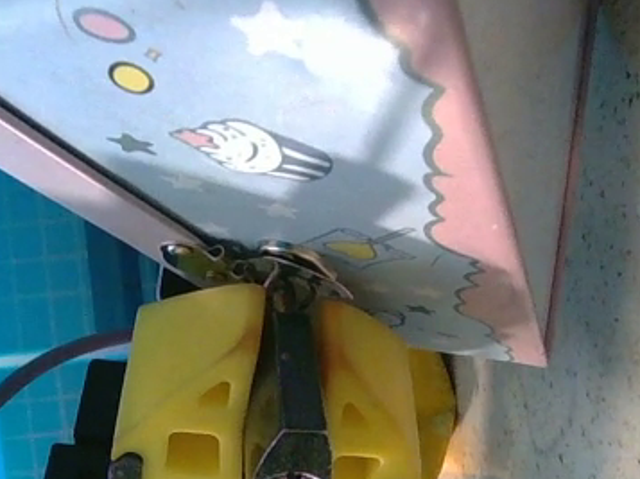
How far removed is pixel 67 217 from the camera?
0.71 metres

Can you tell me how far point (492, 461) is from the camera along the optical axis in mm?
367

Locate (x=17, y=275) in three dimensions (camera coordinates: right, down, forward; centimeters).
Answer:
(-31.3, 3.7, 70.6)

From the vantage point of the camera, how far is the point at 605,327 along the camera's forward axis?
9.22 inches

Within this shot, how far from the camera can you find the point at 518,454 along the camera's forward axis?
0.32 meters

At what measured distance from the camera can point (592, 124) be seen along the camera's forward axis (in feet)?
0.78

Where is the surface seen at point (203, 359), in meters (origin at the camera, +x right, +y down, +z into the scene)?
(-0.023, 0.023, 0.134)

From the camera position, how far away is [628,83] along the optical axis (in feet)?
0.70

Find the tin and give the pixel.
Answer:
(244,51)

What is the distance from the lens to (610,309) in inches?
9.03

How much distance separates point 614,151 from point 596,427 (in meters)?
0.09

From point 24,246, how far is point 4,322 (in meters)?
0.08

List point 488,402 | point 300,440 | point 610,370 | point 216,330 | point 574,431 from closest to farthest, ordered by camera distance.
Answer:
point 300,440, point 216,330, point 610,370, point 574,431, point 488,402

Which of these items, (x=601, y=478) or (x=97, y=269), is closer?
(x=601, y=478)

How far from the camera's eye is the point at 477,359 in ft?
1.25

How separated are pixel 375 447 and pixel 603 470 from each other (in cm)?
13.4

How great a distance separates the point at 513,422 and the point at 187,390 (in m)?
0.23

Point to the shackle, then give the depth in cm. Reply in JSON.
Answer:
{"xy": [296, 271], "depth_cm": 14.1}

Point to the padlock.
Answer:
[287, 411]

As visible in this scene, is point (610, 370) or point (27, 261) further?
point (27, 261)
